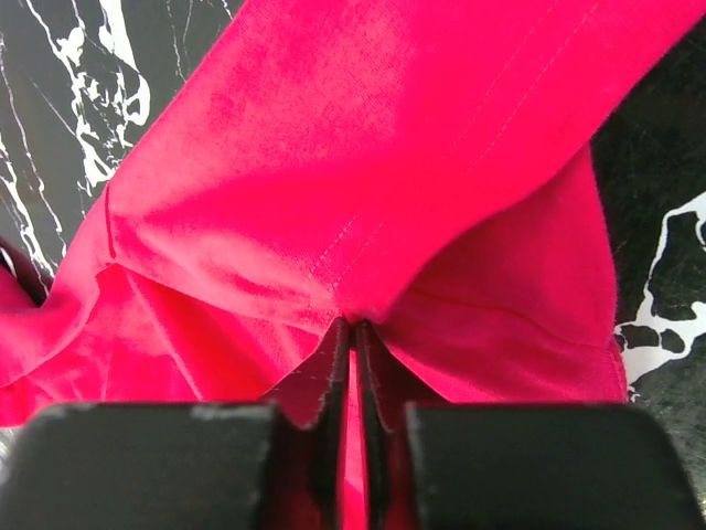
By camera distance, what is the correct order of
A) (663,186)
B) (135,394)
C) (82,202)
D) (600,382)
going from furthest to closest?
(135,394) → (82,202) → (600,382) → (663,186)

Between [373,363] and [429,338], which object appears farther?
[429,338]

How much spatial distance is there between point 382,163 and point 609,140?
5.4 centimetres

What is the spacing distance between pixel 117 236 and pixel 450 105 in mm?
144

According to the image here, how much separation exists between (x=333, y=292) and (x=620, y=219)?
0.08m

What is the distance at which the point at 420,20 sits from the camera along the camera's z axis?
101 mm

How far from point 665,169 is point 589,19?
0.114 ft

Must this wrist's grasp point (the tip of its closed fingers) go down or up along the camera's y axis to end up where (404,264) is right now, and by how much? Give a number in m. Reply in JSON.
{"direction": "up", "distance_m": 0.021}

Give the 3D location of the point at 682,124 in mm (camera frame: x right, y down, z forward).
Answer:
(65, -29, 85)

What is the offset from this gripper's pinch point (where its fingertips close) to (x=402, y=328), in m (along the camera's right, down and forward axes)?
(0.015, -0.002, -0.022)

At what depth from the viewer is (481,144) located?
0.347 feet

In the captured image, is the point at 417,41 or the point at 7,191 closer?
the point at 417,41

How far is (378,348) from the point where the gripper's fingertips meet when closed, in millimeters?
38

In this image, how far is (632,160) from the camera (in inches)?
3.62

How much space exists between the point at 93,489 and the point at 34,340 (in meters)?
0.28

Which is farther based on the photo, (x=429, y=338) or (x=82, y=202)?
(x=82, y=202)

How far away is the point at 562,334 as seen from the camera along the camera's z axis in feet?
0.37

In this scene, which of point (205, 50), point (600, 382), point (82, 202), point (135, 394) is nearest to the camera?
point (600, 382)

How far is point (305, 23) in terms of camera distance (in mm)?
115

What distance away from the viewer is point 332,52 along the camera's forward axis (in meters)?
0.12

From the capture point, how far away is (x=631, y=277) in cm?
10.2

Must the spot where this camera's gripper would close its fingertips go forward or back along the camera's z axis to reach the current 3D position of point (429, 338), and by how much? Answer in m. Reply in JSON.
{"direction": "back", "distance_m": 0.023}

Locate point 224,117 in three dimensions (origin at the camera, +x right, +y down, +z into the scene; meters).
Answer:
(-0.042, -0.048, 0.136)

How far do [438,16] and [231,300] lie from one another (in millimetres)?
112

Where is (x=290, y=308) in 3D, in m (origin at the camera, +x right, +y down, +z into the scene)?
(-0.023, 0.013, 0.146)

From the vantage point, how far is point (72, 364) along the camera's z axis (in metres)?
0.26

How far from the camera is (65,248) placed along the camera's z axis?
0.823ft
